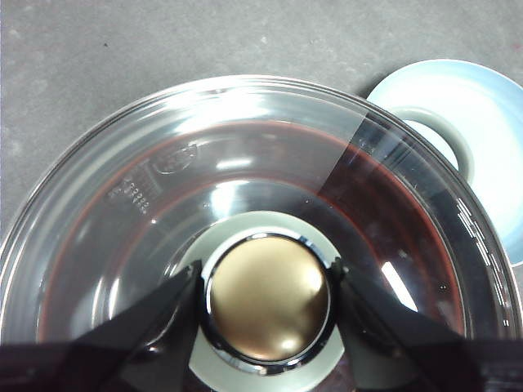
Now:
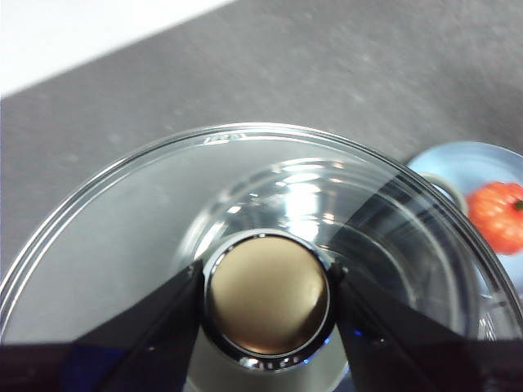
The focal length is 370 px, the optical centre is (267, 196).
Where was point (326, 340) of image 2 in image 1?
moved
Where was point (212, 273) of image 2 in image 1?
moved
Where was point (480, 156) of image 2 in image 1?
[455, 79]
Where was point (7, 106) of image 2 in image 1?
out of view
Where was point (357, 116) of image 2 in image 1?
[299, 20]
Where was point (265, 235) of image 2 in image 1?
moved
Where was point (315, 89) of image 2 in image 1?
out of view
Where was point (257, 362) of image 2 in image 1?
moved
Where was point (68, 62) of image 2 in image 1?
out of view
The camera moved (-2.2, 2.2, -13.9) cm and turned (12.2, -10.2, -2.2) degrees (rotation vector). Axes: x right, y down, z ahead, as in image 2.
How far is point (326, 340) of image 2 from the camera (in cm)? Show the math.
Same point in image 1: it moved, so can't triangulate
Depth ≈ 10.9 cm
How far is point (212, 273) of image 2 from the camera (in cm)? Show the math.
Same point in image 1: it moved, so can't triangulate
Depth ≈ 11.2 cm
